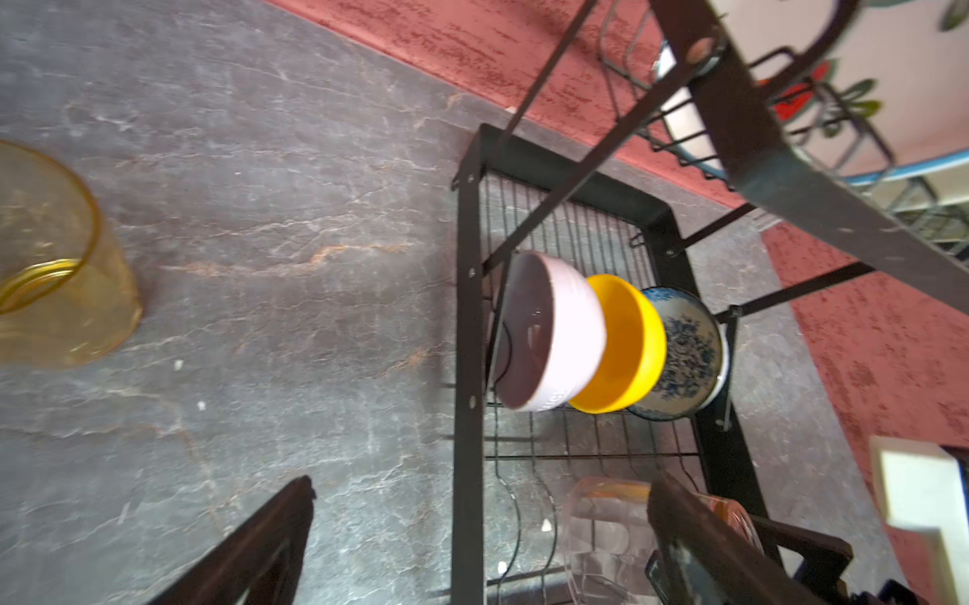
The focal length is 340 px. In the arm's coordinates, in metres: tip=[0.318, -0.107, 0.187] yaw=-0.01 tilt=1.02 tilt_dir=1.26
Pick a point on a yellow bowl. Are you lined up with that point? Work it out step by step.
Yellow bowl: at (634, 358)
Going straight down, the gripper lands at: (366, 494)
Offset right in the picture ≈ 0.161 m
Offset up in the picture ≈ 0.081 m
Picture right, in the arm's axes = (cos(yaw), sin(yaw)) = (cos(-0.01), sin(-0.01)) = (1.000, -0.010)
Picture up, in the arm's axes = (-sin(yaw), cos(yaw)) = (0.010, 1.000)
Move = offset right * picture right + offset up * picture up = 0.161 * (1.000, -0.010) + 0.081 * (0.010, 1.000) = (0.162, 0.079) m
Target = tip + move = (0.318, -0.107) + (0.162, 0.079) = (0.480, -0.028) m
Distance to move = sqrt(0.162^2 + 0.079^2) = 0.180 m
Lined up (within 0.02 m)? 0.180 >= 0.02, so no
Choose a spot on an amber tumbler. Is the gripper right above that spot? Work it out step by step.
Amber tumbler: at (99, 313)
Going straight down, the gripper lands at: (366, 494)
Offset right in the picture ≈ -0.150 m
Offset up in the picture ≈ 0.077 m
Picture right, in the arm's axes = (cos(yaw), sin(yaw)) = (cos(-0.01), sin(-0.01)) = (1.000, -0.010)
Picture up, in the arm's axes = (-sin(yaw), cos(yaw)) = (0.010, 1.000)
Move = offset right * picture right + offset up * picture up = -0.150 * (1.000, -0.010) + 0.077 * (0.010, 1.000) = (-0.149, 0.079) m
Target = tip + move = (0.318, -0.107) + (-0.149, 0.079) = (0.169, -0.028) m
Distance to move = sqrt((-0.149)^2 + 0.079^2) = 0.169 m
Lined up (within 0.02 m)? 0.169 >= 0.02, so no
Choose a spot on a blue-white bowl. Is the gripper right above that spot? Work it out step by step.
Blue-white bowl: at (688, 387)
Going straight down, the gripper lands at: (366, 494)
Offset right in the picture ≈ 0.267 m
Offset up in the picture ≈ 0.079 m
Picture right, in the arm's axes = (cos(yaw), sin(yaw)) = (cos(-0.01), sin(-0.01)) = (1.000, -0.010)
Picture up, in the arm's axes = (-sin(yaw), cos(yaw)) = (0.010, 1.000)
Move = offset right * picture right + offset up * picture up = 0.267 * (1.000, -0.010) + 0.079 * (0.010, 1.000) = (0.268, 0.076) m
Target = tip + move = (0.318, -0.107) + (0.268, 0.076) = (0.586, -0.031) m
Distance to move = sqrt(0.268^2 + 0.076^2) = 0.279 m
Lined up (within 0.02 m)? 0.279 >= 0.02, so no
